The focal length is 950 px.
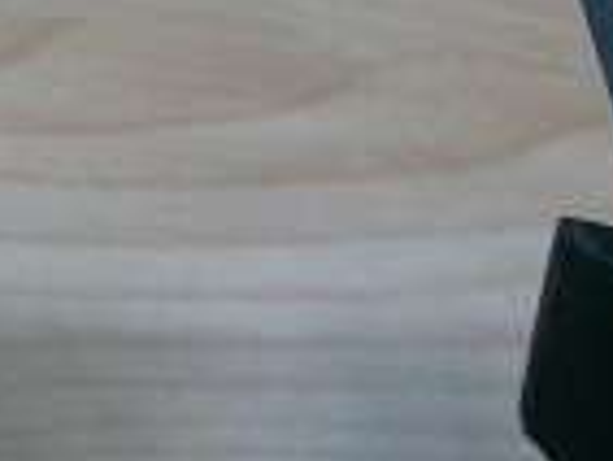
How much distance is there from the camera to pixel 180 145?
144 millimetres

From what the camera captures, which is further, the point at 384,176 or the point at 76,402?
the point at 384,176

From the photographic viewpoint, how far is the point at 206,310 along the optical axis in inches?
5.07

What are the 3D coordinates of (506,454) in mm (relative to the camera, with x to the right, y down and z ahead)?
(24, 28, 128)

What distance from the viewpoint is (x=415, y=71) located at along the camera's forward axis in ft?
0.545

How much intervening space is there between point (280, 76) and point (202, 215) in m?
0.033

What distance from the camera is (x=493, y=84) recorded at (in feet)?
0.552

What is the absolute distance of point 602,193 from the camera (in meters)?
0.159

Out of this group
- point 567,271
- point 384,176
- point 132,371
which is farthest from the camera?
point 384,176

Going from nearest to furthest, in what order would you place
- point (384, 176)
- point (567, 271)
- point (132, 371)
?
point (567, 271) < point (132, 371) < point (384, 176)

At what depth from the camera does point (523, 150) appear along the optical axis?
0.161 m

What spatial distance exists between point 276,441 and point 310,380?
1.0 cm

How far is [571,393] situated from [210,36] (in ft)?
0.289

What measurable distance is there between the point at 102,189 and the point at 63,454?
0.041 m

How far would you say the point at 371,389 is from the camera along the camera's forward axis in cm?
12.8

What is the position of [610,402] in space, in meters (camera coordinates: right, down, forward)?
(0.026, 0.015, 0.093)

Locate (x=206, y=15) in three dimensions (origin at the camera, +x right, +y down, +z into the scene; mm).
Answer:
(-17, -37, 163)

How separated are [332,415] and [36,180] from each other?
0.053 meters

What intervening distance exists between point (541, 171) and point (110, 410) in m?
0.079

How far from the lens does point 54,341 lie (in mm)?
120

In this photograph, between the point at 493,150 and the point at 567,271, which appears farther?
the point at 493,150

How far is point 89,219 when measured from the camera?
0.435 ft
